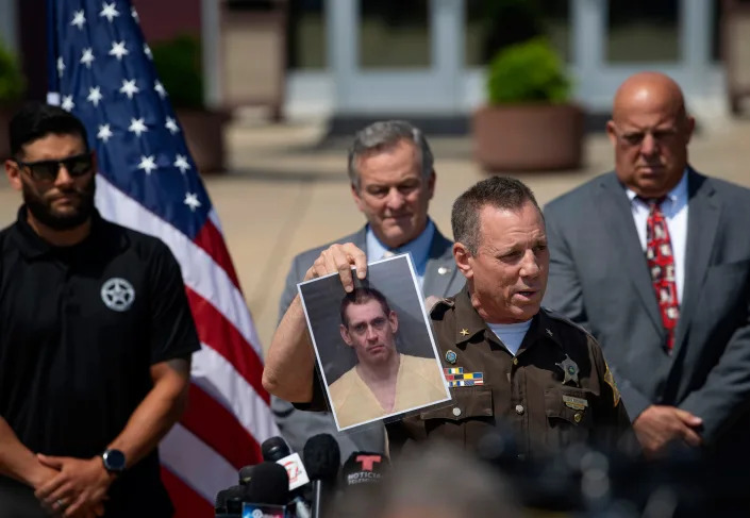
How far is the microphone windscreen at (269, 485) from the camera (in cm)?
490.2
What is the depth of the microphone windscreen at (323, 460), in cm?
509.4
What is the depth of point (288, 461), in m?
5.40
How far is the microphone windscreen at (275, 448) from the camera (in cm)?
552.0
